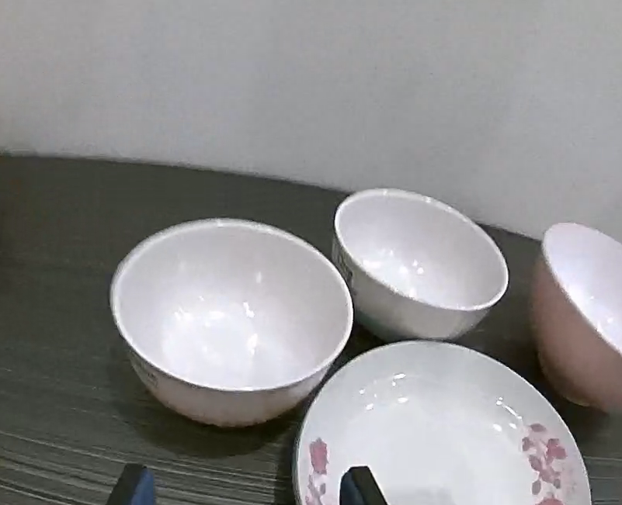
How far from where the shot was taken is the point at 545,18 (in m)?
0.33

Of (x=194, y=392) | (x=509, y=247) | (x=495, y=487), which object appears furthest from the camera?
(x=509, y=247)

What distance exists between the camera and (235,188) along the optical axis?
0.40 m

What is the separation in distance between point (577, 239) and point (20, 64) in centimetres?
48.2

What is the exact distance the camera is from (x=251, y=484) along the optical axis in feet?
0.68

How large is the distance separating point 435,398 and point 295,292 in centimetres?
9.9

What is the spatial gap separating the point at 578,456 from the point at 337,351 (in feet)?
0.52

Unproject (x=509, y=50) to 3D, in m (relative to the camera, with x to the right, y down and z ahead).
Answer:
(0.167, -0.174, 0.349)

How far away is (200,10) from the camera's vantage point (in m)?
0.34

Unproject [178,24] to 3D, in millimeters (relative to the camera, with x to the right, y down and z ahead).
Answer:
(-99, -189, 345)

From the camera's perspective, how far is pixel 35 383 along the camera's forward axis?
0.22m

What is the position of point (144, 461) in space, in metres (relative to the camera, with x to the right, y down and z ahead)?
(-0.080, 0.099, 0.203)

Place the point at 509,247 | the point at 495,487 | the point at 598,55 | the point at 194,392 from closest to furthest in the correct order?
the point at 194,392 < the point at 495,487 < the point at 598,55 < the point at 509,247

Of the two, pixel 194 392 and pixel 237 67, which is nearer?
pixel 194 392

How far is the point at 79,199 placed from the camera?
356mm

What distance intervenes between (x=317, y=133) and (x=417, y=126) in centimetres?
8.6

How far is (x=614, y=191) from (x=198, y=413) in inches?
17.60

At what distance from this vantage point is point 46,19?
1.081ft

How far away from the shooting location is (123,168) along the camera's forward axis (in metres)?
0.40

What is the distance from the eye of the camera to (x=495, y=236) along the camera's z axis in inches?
17.05

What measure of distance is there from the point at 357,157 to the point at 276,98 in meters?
0.09

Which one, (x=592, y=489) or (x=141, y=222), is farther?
(x=141, y=222)

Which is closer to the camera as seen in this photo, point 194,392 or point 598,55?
point 194,392
